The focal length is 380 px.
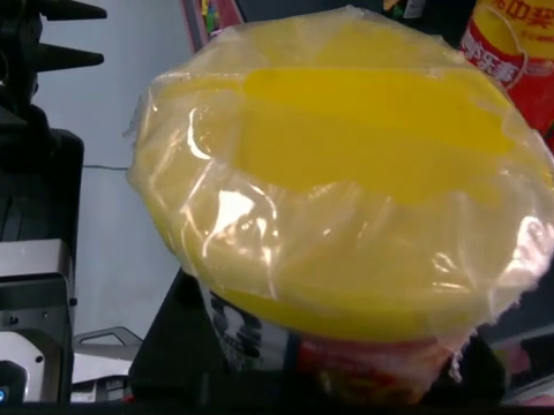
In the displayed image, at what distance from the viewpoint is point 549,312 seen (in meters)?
0.274

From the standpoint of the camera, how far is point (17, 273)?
1.427 ft

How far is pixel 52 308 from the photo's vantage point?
0.438m

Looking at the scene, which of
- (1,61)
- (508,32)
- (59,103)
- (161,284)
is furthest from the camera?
(59,103)

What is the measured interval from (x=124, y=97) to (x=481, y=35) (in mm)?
1840

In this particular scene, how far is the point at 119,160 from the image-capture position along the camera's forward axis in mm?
1549

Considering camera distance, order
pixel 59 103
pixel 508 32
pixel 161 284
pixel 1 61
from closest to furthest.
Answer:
pixel 508 32 < pixel 1 61 < pixel 161 284 < pixel 59 103

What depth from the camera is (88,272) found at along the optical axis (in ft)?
4.219

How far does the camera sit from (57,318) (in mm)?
434

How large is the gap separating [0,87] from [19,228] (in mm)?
173

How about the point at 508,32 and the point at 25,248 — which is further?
the point at 25,248

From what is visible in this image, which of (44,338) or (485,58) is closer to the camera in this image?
(485,58)

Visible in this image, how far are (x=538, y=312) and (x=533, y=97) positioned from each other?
0.171 meters

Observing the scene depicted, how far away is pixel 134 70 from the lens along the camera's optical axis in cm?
187.2

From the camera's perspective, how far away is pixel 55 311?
0.438 metres

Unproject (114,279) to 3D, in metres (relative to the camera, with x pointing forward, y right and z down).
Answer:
(1.269, -0.558, 0.247)

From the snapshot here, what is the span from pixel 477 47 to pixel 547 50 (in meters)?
0.031

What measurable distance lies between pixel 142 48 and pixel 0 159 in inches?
67.73

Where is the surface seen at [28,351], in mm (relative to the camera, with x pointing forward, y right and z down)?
(397, -271, 156)

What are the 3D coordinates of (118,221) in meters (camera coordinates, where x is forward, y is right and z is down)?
(1.399, -0.602, 0.055)

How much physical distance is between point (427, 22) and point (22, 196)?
0.588 metres

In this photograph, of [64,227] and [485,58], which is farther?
[64,227]

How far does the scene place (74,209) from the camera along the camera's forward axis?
51.0 centimetres
